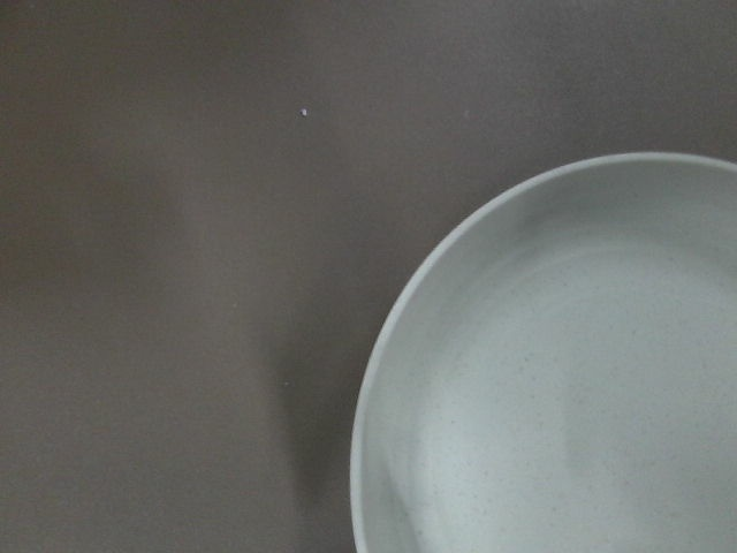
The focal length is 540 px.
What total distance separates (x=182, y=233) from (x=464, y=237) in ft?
0.318

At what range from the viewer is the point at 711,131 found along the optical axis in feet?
0.675

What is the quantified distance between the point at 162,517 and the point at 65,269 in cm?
8.9

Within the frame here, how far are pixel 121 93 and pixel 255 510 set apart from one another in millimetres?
153

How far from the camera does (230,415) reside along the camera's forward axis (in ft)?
0.586

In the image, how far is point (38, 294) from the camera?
18.1 cm

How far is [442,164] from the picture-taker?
19.7cm

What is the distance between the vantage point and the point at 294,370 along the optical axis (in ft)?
0.598

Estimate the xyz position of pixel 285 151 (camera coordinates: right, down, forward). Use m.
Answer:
(-0.030, -0.046, 0.194)

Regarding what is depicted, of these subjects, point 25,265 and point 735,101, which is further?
point 735,101

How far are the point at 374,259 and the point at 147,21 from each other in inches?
4.84

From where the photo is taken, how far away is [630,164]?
170 millimetres

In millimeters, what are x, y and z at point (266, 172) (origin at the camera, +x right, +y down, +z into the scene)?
(-37, -39, 192)

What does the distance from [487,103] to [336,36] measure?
62mm

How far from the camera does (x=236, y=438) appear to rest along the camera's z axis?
178mm

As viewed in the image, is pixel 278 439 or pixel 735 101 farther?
pixel 735 101

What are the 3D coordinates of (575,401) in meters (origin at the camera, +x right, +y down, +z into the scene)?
(0.071, 0.042, 0.183)

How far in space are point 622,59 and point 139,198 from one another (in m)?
0.189

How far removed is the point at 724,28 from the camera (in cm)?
21.3

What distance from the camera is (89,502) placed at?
172mm
